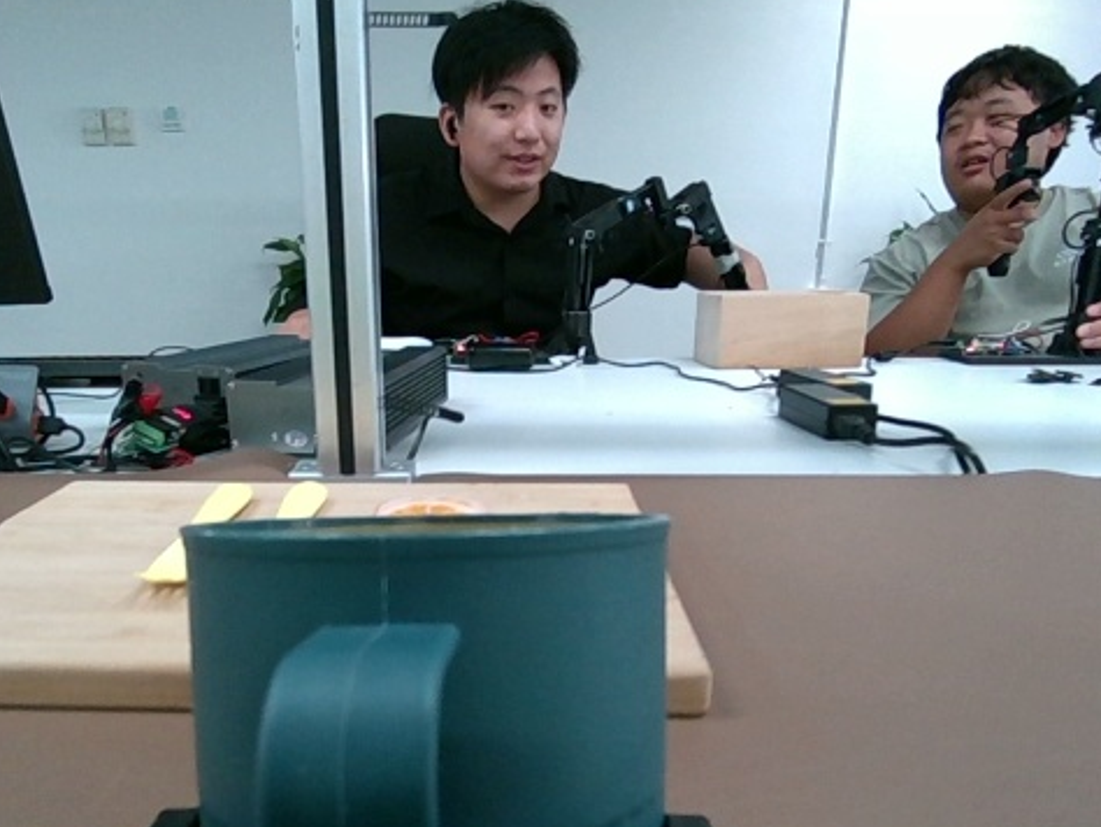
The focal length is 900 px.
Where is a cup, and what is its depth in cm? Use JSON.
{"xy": [428, 695], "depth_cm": 10.0}
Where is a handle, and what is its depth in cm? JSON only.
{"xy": [351, 718], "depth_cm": 9.7}
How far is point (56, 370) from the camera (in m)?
1.080
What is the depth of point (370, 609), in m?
0.111
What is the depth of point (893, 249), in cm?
157.3
